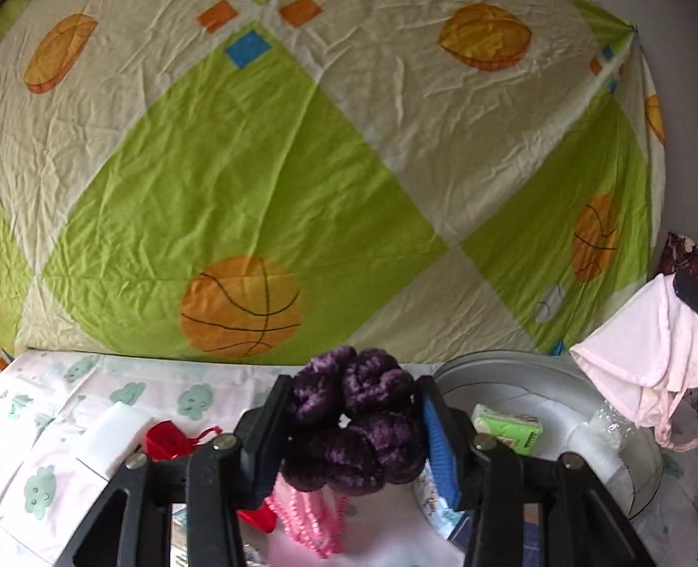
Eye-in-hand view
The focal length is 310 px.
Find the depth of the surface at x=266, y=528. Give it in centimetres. About 16.5 cm
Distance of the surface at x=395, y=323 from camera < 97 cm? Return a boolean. True
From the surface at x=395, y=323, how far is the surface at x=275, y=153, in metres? About 0.260 m
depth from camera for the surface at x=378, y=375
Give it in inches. About 4.1 in
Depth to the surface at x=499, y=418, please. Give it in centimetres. About 23.8 cm
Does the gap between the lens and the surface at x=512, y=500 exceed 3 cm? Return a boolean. True
